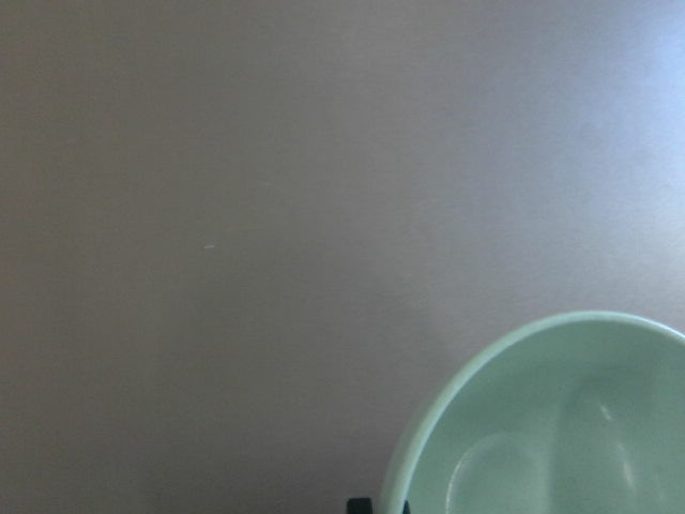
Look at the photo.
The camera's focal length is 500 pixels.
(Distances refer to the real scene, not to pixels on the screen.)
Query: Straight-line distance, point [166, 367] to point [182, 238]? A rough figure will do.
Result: 2 inches
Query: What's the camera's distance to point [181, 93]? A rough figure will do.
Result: 8 inches
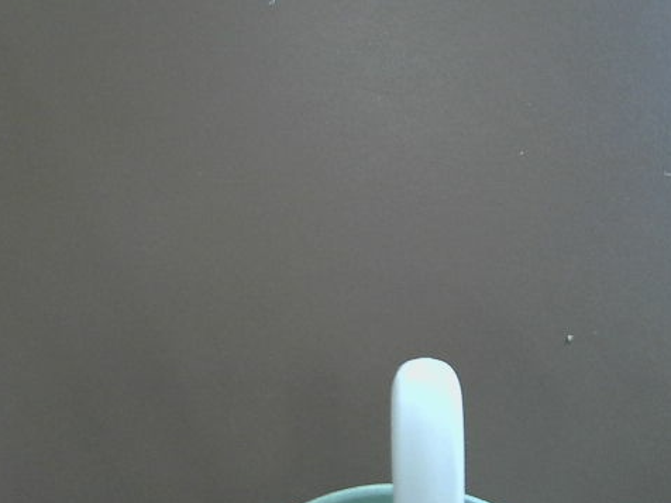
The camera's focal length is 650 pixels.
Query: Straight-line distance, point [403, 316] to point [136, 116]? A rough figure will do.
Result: 6 inches
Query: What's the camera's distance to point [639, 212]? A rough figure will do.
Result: 10 inches
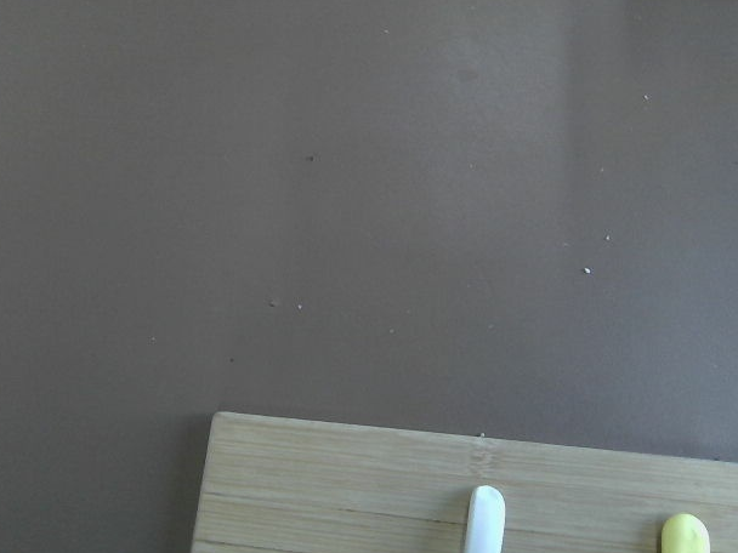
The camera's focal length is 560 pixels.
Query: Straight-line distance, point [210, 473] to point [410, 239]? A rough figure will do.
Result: 7 inches
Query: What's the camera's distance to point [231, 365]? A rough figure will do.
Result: 13 inches
